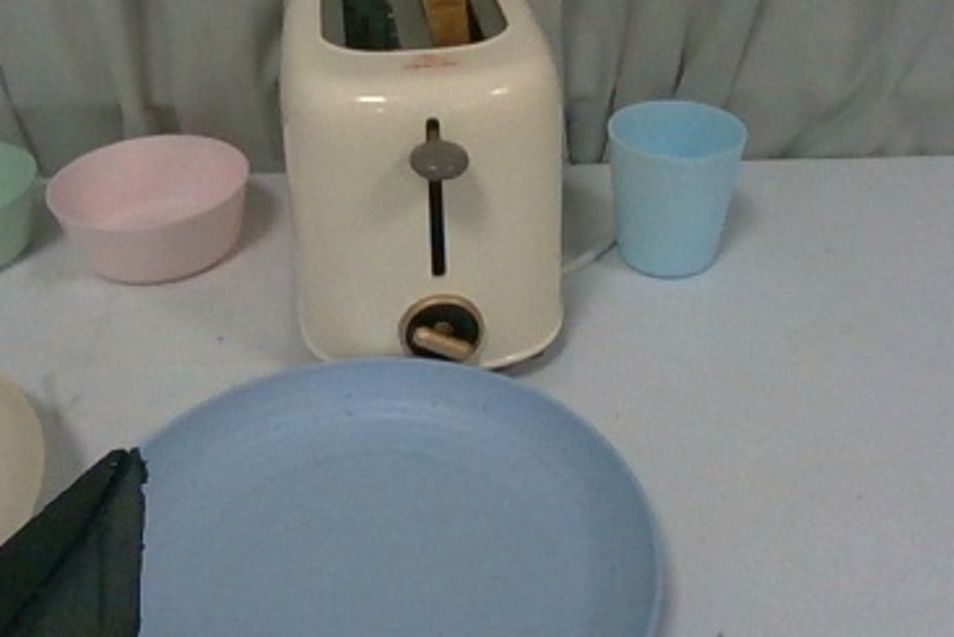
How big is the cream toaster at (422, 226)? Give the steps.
Physical size ≈ 17.9 cm
Endpoints: (422, 6), (422, 354)
Size in pixels = 354 − 6 = 348 px
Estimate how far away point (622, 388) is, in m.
0.514
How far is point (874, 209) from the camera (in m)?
0.671
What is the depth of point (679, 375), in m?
0.524
